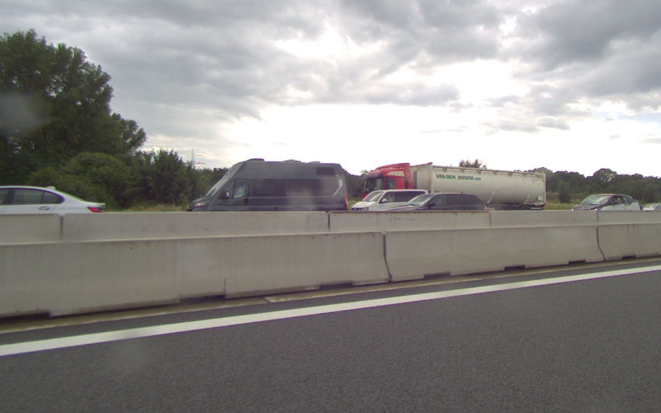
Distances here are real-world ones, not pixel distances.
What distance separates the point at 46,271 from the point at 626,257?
11517 millimetres

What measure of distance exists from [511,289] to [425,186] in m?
25.5

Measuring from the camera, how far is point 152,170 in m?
56.2

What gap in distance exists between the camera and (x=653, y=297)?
6.38m

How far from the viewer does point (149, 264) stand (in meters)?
5.94

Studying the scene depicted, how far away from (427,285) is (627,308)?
108 inches

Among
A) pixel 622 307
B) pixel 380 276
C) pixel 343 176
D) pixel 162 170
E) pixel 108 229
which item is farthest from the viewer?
pixel 162 170

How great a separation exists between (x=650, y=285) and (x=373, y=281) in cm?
465

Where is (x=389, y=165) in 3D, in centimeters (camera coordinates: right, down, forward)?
(400, -266, 3006)

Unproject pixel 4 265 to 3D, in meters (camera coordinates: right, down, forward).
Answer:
(-3.66, 0.64, 5.26)

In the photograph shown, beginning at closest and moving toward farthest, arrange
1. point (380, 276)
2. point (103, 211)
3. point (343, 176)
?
1. point (380, 276)
2. point (103, 211)
3. point (343, 176)

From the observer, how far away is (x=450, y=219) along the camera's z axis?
14.1 meters

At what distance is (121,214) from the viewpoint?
9.79 metres

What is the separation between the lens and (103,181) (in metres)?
71.0

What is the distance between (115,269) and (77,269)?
407mm

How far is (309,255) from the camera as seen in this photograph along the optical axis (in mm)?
6988

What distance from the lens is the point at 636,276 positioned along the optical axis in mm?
8090

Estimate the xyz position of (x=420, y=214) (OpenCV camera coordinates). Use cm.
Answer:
(273, 22, 1349)

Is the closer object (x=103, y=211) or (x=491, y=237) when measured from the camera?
(x=491, y=237)

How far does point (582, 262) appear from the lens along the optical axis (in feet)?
31.8

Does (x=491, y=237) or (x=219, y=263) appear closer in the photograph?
(x=219, y=263)

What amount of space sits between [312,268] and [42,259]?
344 centimetres

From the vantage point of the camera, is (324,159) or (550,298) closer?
(550,298)
